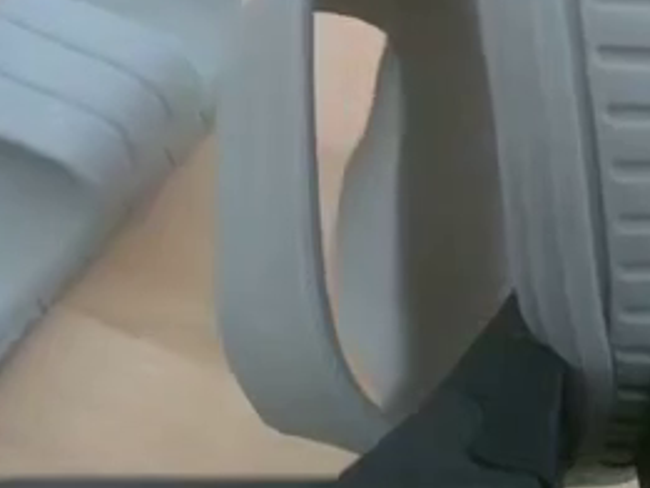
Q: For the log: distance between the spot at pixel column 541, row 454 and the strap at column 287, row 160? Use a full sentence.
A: The estimated distance from the strap at column 287, row 160 to the spot at pixel column 541, row 454 is 73 millimeters.
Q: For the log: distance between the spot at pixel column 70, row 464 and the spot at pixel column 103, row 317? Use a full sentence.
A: The estimated distance from the spot at pixel column 103, row 317 to the spot at pixel column 70, row 464 is 60 millimeters.
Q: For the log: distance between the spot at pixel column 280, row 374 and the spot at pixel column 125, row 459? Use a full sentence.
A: The estimated distance from the spot at pixel column 125, row 459 to the spot at pixel column 280, row 374 is 241 millimeters.
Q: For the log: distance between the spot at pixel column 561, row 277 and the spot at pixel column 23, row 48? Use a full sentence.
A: The estimated distance from the spot at pixel column 23, row 48 to the spot at pixel column 561, row 277 is 312 millimeters.
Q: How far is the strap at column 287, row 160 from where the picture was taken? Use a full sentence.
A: The distance between the lens and the strap at column 287, row 160 is 125 millimeters.
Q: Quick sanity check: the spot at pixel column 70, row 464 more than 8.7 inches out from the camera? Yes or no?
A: yes
